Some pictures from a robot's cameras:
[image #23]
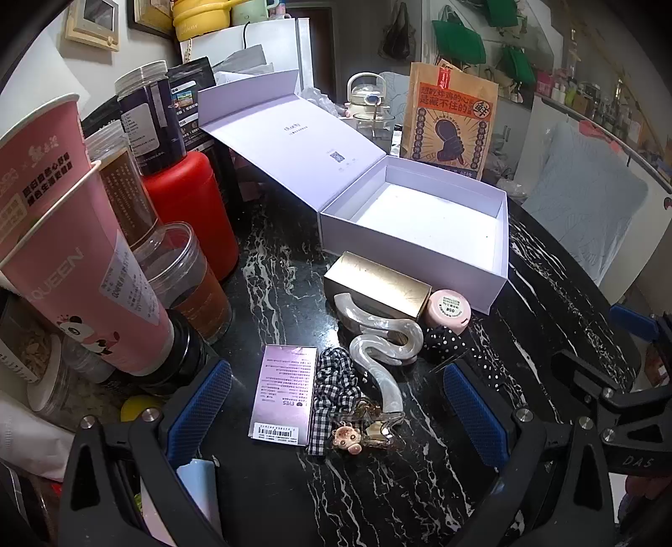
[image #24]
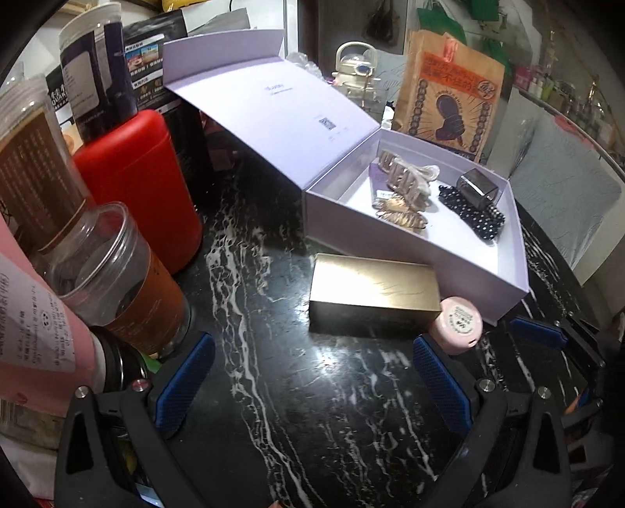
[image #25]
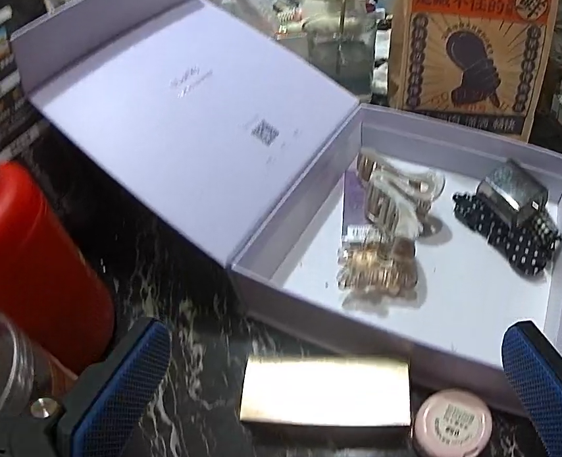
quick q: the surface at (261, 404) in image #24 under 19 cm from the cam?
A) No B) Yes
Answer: B
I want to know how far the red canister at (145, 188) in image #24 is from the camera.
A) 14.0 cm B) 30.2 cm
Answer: A
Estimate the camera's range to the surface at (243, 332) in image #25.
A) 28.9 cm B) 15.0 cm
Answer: A
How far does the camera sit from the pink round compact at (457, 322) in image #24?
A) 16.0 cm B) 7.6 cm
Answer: A
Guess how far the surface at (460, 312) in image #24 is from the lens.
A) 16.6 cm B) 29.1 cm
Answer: A
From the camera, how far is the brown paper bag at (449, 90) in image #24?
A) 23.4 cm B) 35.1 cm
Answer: A
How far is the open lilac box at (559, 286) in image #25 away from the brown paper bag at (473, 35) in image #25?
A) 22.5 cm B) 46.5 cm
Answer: A
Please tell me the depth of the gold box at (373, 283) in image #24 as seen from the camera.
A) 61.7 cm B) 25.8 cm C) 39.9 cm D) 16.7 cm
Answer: D
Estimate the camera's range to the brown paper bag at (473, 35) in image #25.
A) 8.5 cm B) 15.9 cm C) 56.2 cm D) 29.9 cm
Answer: D
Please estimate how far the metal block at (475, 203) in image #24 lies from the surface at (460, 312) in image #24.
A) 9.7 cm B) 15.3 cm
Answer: B
